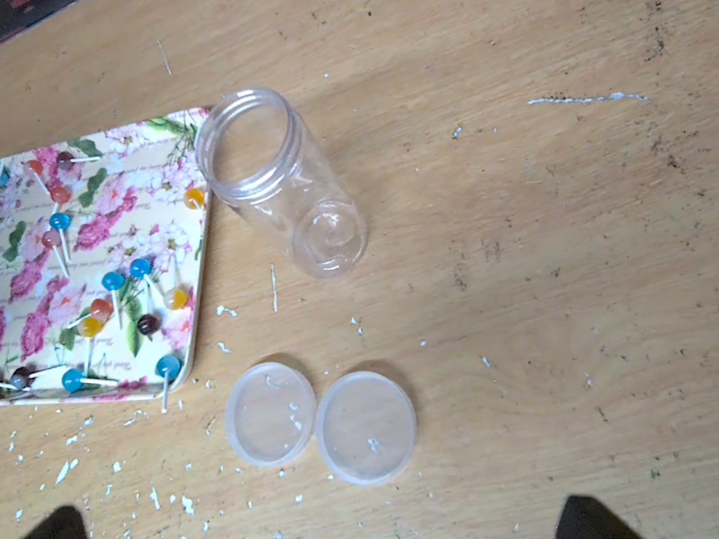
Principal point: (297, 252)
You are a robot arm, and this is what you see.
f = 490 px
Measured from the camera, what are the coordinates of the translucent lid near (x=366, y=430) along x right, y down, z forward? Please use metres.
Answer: (0.029, 0.094, 0.273)
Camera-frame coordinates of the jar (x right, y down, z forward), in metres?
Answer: (-0.027, -0.028, 0.221)
